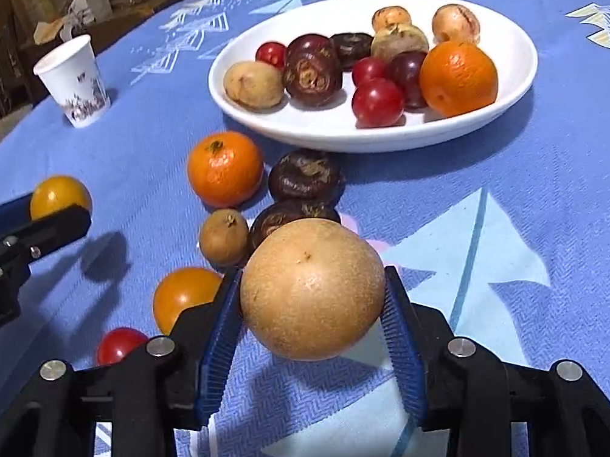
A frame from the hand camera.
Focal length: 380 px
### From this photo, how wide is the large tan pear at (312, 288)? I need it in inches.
1.7 in or so.

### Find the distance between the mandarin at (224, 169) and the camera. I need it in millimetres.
It's about 199 mm away.

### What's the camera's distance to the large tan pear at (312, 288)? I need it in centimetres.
Roughly 10.0 cm.

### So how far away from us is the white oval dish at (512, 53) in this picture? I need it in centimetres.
25.3 cm from the camera.

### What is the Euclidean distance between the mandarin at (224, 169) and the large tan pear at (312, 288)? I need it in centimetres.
They're about 11.6 cm apart.

